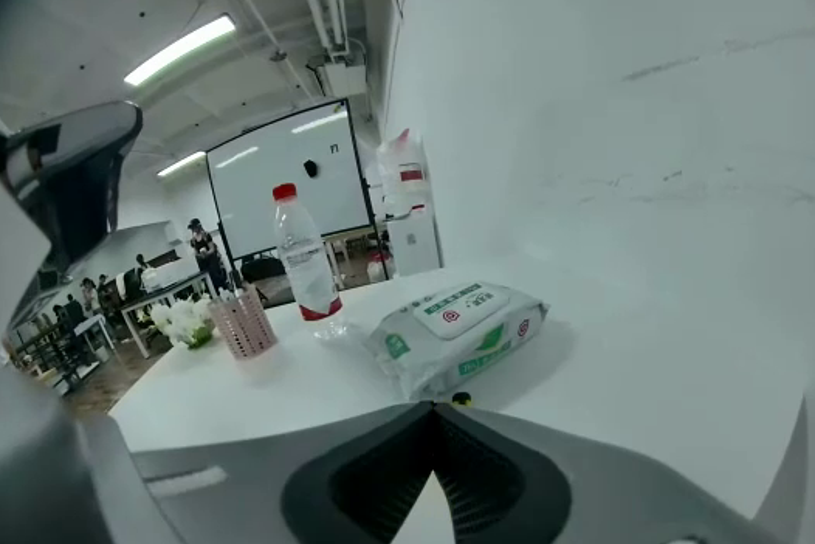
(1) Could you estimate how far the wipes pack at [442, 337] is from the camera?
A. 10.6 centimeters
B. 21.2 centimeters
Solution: B.
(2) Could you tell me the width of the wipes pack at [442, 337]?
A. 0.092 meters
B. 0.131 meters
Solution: A.
